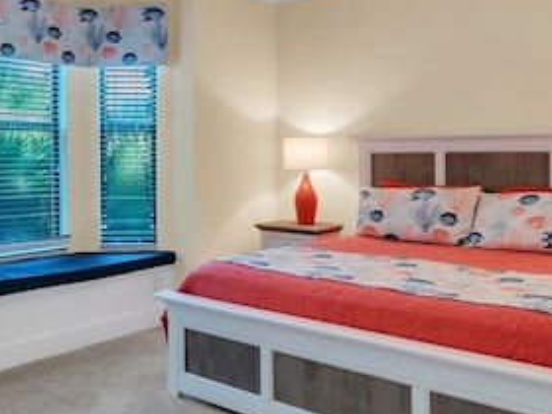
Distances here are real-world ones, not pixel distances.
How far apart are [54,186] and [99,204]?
37 centimetres

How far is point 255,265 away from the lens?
10.3ft

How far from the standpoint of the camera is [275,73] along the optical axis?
207 inches

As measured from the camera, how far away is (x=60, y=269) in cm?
383

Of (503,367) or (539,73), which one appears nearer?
(503,367)

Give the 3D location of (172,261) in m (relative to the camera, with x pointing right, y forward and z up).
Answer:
(-0.79, 4.53, -0.40)

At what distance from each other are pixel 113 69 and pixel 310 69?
5.39 ft

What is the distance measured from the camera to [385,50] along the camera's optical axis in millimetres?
4735

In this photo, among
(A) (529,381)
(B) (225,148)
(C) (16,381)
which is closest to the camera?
(A) (529,381)

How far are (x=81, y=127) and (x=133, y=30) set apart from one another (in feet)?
2.69

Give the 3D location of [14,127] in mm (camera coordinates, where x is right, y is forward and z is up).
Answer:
(-1823, 3989, 552)

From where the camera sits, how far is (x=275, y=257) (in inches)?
133

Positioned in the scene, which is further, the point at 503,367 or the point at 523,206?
the point at 523,206

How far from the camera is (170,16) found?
14.5 ft

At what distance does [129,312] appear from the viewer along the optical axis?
14.1 ft

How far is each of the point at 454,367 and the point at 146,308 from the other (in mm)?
2588

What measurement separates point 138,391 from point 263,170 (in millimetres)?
2401

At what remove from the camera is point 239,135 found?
4.89 metres

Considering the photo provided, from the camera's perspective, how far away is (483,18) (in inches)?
170

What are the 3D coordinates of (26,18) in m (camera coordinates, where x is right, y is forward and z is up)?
(-1.71, 3.86, 1.28)

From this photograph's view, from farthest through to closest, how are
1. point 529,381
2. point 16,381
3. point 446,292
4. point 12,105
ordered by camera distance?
point 12,105
point 16,381
point 446,292
point 529,381

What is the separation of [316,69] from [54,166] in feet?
7.43

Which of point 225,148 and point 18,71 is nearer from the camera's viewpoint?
point 18,71
